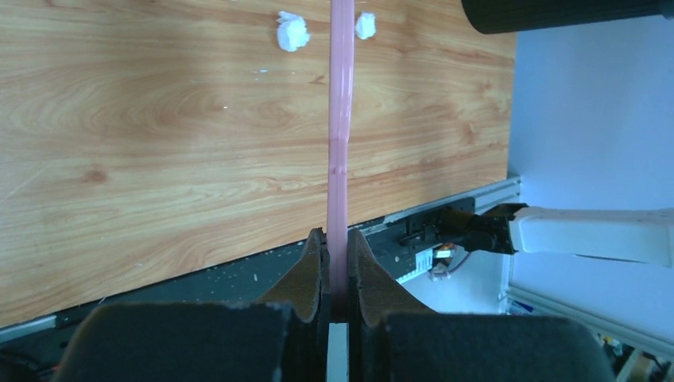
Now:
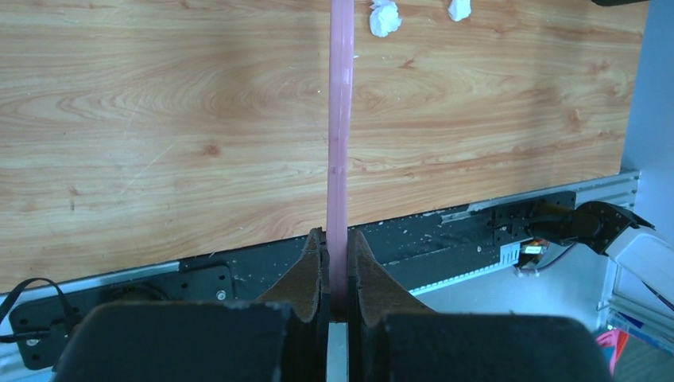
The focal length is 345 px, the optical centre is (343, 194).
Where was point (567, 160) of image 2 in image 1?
[465, 169]
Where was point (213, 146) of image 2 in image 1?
[97, 171]
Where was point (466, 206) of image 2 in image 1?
[382, 218]
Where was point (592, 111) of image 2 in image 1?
[482, 125]
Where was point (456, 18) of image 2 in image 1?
[362, 36]
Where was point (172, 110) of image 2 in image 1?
[38, 129]
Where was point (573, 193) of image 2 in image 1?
[473, 199]
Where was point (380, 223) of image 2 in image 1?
[299, 243]
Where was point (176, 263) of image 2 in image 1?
[50, 318]
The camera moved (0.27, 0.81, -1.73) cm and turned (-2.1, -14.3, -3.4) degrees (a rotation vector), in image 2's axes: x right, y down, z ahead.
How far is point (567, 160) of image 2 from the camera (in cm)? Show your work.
Match in image 1: (465, 169)
Lens distortion: small
With the camera's turn undone = (465, 169) rotated by (2.1, 14.3, 3.4) degrees = (576, 163)
Disparity in x = 576 - 567 = 9 px, too small to triangulate
Depth: about 61.0 cm
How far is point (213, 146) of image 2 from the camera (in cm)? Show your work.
Match in image 1: (97, 171)
Lens distortion: small
With the camera's turn undone = (97, 171) rotated by (2.1, 14.3, 3.4) degrees = (210, 152)
Disparity in y = 152 - 146 = 6 px, too small to triangulate
Depth: about 36.5 cm
